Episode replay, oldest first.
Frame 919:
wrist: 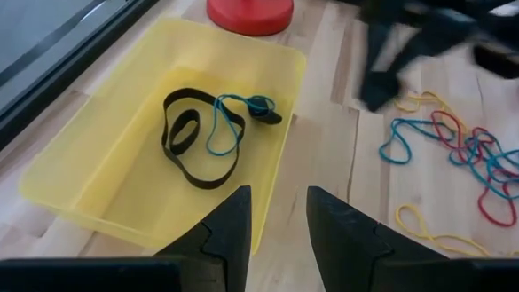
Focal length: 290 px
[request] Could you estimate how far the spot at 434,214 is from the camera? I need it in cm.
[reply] 31.3
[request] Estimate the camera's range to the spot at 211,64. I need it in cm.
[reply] 38.8
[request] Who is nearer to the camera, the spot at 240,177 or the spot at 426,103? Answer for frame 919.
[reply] spot at 240,177
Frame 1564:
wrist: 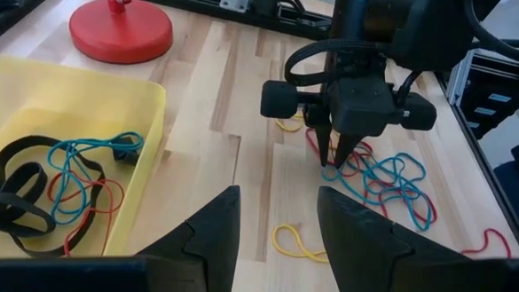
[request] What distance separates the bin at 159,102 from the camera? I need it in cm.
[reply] 31.5
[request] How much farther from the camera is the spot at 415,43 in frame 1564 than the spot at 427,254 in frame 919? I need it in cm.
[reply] 15.1
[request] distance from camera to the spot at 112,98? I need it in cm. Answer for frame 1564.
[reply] 33.0
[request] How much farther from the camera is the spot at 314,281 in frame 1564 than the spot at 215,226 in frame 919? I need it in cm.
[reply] 20.8
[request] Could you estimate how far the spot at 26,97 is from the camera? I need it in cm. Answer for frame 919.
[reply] 31.3
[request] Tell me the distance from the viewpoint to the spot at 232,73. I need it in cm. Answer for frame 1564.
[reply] 45.1
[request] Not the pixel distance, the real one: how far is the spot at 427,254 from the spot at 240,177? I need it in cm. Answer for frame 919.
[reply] 25.3
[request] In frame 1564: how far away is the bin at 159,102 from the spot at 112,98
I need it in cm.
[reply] 6.3
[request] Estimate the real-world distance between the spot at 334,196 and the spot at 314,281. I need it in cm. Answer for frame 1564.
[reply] 22.1
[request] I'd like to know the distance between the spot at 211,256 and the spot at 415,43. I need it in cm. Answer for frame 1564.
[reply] 21.9
